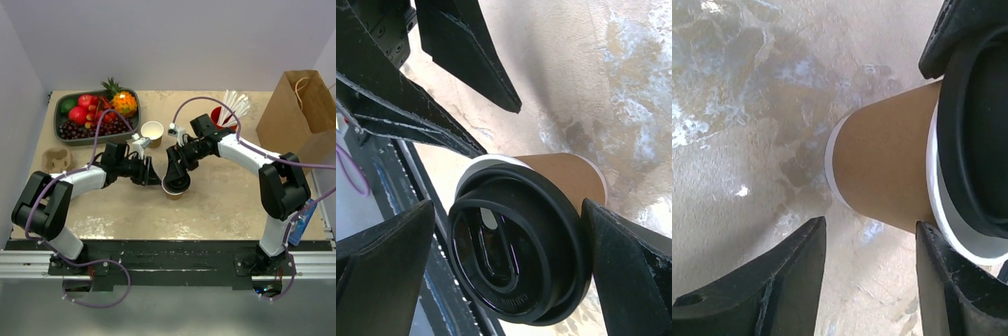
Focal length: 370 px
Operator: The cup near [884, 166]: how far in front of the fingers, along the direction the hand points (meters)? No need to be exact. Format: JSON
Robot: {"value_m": 0.03}
